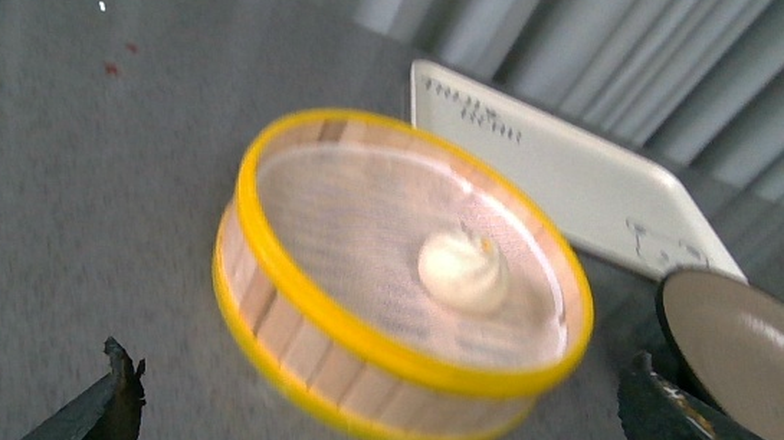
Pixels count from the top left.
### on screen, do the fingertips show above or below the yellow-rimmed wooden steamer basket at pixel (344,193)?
Below.

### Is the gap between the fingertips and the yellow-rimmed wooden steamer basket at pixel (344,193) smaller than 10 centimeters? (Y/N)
N.

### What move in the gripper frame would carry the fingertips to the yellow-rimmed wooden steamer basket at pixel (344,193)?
Right: 0.6 centimeters, then down: 7.7 centimeters, then forward: 27.2 centimeters.

